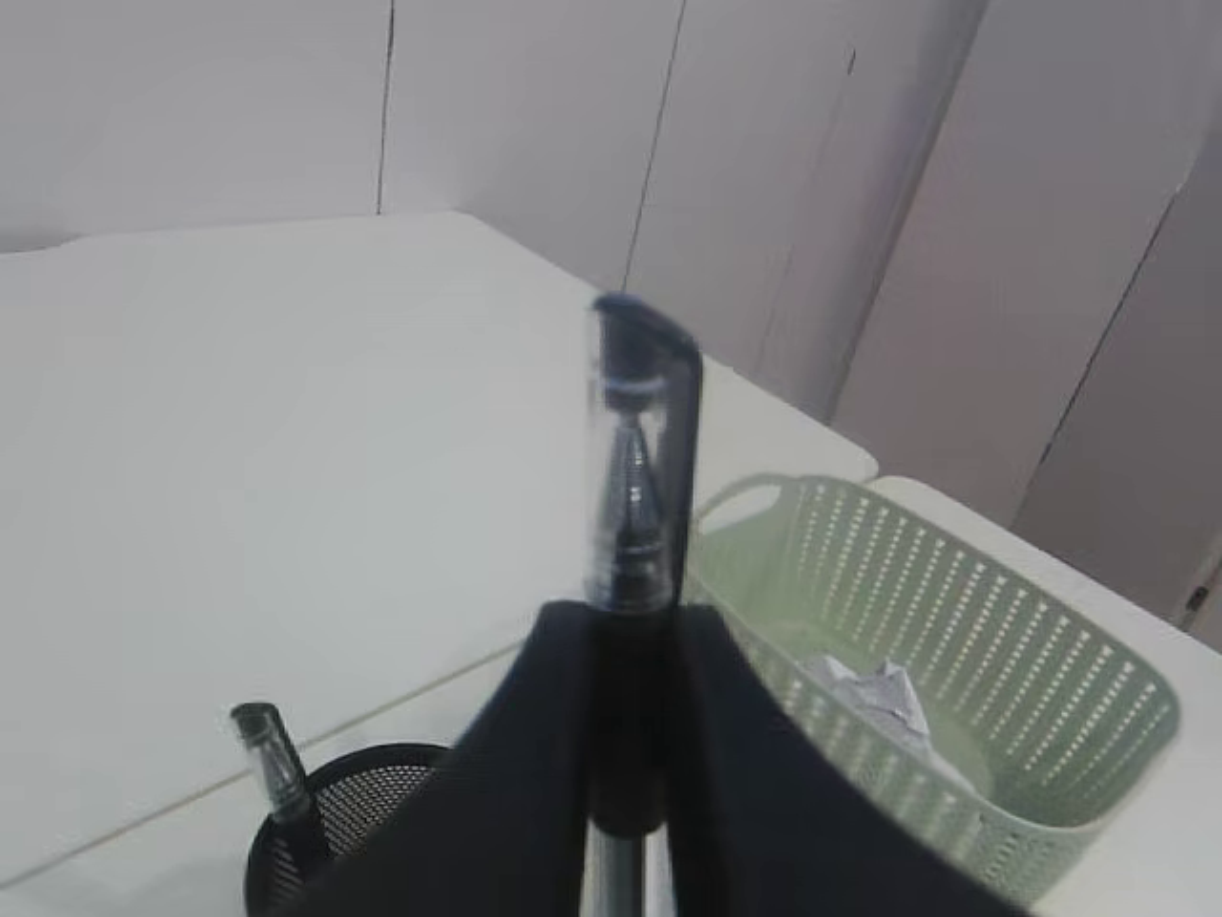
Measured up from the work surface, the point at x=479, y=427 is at 0.00 m.
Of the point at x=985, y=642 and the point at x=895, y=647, the point at x=895, y=647 is lower.
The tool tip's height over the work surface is 0.26 m.
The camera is 0.34 m above the work surface.
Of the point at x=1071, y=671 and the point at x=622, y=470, the point at x=1071, y=671 is lower.
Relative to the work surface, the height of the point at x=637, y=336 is 0.30 m.
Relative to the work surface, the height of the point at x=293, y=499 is 0.00 m.
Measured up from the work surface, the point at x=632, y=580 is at 0.27 m.
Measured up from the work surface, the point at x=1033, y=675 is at 0.05 m.
